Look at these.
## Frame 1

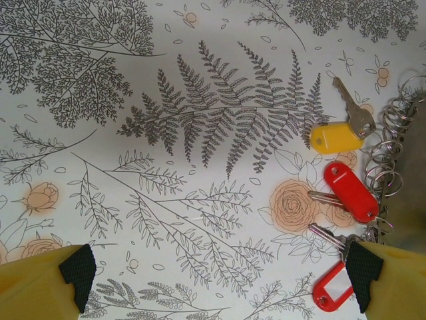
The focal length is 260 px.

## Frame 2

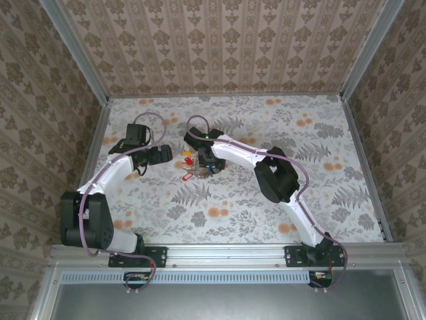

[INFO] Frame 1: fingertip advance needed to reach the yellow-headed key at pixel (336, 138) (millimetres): 114
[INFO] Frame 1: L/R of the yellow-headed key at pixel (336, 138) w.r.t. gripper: right
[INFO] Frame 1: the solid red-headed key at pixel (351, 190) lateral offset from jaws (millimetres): right by 98
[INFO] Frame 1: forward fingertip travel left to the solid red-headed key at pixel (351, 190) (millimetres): 92
